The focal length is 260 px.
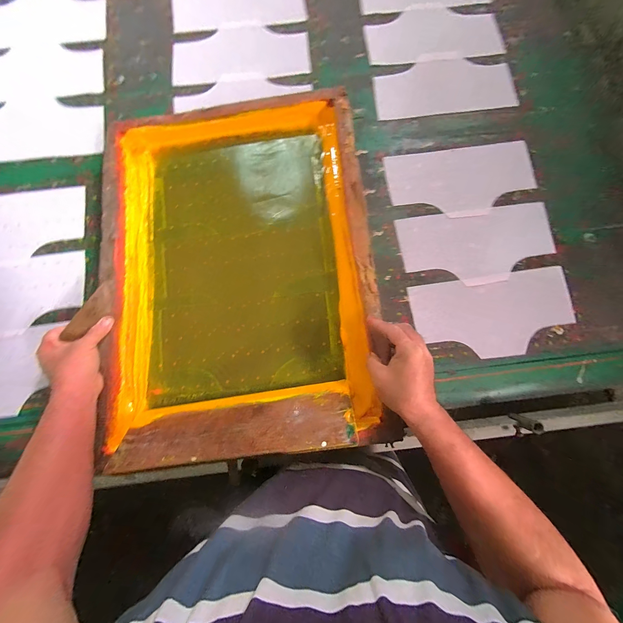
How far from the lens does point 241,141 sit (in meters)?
0.600

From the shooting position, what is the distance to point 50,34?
72.0cm

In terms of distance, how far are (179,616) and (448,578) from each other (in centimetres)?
23.6

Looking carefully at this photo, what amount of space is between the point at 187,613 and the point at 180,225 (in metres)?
0.583

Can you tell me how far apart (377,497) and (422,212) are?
55.0cm

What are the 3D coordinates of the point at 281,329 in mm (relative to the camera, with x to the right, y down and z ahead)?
(-59, 34, 509)

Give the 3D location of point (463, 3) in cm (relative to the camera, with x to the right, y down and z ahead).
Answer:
(40.5, -82.0, 70.3)

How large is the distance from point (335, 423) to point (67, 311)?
61.4cm

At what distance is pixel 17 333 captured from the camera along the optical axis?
1.763ft

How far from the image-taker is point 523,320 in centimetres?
54.2

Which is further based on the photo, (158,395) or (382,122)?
(382,122)

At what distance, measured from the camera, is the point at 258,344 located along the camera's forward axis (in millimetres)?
510

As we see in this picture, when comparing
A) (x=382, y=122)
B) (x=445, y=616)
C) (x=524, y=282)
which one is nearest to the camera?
(x=445, y=616)

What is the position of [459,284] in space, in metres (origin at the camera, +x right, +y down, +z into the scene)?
(0.312, -0.057, 0.555)

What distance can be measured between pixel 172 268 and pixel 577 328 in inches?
33.38

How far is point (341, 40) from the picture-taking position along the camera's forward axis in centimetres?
66.2

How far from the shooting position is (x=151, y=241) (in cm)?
57.1

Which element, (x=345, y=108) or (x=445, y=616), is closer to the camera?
(x=445, y=616)

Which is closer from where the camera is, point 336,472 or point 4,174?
point 336,472

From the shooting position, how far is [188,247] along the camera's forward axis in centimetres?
55.5

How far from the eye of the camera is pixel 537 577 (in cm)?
26.1

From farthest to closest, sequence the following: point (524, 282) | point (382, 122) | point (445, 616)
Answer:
point (382, 122)
point (524, 282)
point (445, 616)

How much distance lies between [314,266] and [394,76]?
0.537 m
